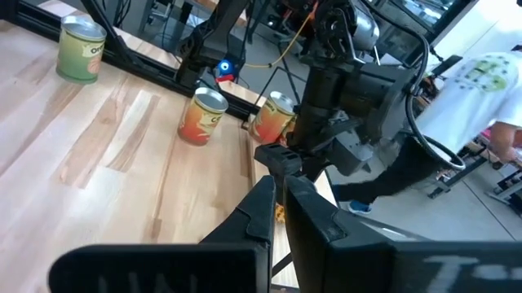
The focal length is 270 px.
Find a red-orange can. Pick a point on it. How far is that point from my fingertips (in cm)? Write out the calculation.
Where the fingertips would meet: at (284, 190), depth ≈ 10.9 cm
Red-orange can: at (274, 115), depth ≈ 54.1 cm
Forward = object depth - fingertip depth = 54.1 - 10.9 = 43.2 cm
Right of the fingertips ≈ 2.1 cm
Down from the fingertips ≈ -7.9 cm
Total distance = √(forward² + right² + down²) = √(43.2² + 2.1² + (-7.9)²) = 44.0 cm
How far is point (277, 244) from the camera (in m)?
0.41
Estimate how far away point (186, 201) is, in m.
0.43
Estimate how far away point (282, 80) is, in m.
3.58
